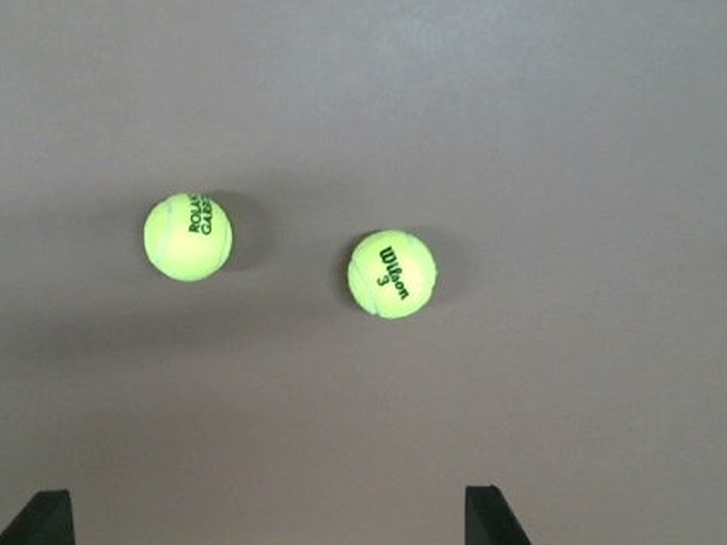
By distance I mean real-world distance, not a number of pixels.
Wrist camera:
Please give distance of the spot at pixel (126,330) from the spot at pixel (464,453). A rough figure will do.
About 32 cm, straight-line.
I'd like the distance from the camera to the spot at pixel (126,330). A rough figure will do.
I'd estimate 56 cm.
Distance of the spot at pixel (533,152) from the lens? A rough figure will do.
It's 54 cm away.
